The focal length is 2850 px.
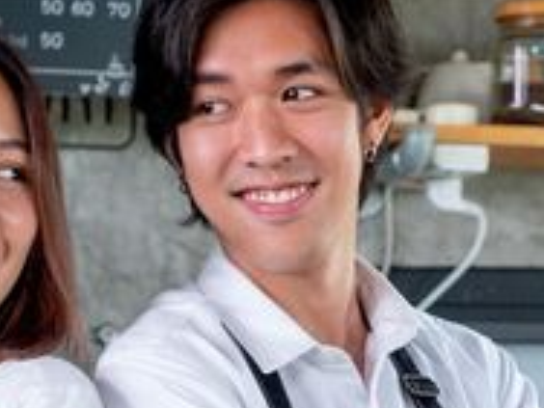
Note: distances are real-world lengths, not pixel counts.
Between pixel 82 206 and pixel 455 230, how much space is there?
58cm

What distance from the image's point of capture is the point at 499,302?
174 inches

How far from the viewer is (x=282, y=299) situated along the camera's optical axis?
7.23ft

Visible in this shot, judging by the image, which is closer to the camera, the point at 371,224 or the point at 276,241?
the point at 276,241

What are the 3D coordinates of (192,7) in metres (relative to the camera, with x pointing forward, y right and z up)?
(2.16, -0.06, 0.15)

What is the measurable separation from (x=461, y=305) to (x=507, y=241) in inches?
5.1

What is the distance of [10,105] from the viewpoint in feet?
7.16

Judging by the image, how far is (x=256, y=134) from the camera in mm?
2138

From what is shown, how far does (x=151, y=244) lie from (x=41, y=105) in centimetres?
215

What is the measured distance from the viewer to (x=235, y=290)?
2163mm

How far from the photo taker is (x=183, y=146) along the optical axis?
219 centimetres

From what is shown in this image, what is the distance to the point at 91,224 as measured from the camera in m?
4.35

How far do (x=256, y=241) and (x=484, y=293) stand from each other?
7.48 ft

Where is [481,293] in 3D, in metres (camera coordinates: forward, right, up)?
(4.41, 0.33, -0.14)

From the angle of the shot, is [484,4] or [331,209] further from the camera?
[484,4]

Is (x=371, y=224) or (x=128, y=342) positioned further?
(x=371, y=224)

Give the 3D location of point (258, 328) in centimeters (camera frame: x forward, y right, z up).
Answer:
(214, -1, -9)

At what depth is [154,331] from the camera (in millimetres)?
2121

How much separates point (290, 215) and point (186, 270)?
2227 mm

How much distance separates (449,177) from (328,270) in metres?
2.09

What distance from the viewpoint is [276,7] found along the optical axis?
218 centimetres
